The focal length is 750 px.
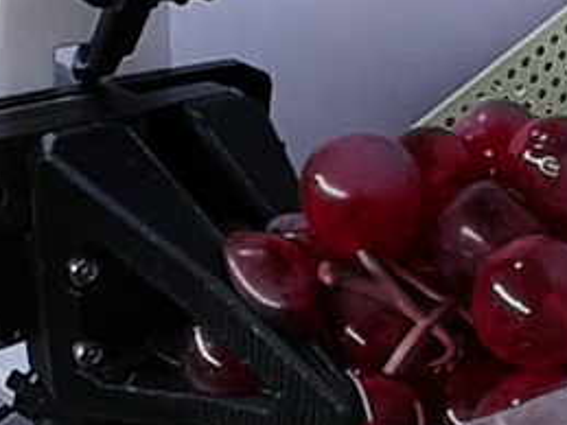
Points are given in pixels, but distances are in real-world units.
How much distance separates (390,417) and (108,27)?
0.323 feet

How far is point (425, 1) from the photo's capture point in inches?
25.90

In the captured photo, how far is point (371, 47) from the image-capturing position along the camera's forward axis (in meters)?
0.663

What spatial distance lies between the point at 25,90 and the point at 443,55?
0.574m

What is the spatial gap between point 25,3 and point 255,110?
0.059m

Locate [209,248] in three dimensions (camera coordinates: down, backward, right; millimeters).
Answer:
(7, -137, -14)

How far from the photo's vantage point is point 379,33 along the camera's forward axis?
2.165 ft

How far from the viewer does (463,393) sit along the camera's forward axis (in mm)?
124

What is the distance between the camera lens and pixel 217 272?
134mm

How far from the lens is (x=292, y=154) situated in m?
0.686

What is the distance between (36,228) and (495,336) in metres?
0.092

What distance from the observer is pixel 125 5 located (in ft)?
0.463

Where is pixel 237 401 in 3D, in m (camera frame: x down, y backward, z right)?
(0.036, -0.139, -0.009)

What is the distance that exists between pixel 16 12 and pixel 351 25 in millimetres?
522

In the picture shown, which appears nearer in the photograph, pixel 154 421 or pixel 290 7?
pixel 154 421

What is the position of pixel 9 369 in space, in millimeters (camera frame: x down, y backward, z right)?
(98, -443, -171)

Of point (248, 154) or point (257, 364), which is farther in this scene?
point (248, 154)

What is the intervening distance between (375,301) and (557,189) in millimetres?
41

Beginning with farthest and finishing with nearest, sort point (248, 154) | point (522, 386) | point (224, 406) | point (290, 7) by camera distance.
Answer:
point (290, 7), point (248, 154), point (224, 406), point (522, 386)

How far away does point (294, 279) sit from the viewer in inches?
5.04

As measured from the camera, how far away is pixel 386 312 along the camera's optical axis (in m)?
0.125

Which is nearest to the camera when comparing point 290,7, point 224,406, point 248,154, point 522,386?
point 522,386

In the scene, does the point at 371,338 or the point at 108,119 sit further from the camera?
the point at 108,119
